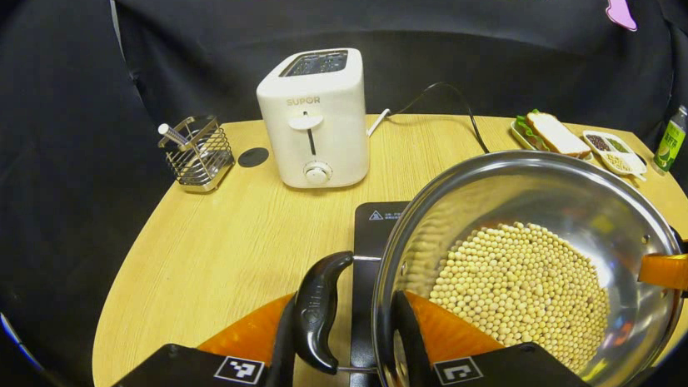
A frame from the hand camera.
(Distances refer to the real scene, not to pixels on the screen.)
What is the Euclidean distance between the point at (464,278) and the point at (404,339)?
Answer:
102 millimeters
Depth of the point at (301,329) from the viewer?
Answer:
109 millimeters
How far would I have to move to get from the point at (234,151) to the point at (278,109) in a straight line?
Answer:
218 millimeters
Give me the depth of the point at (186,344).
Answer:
186 millimeters
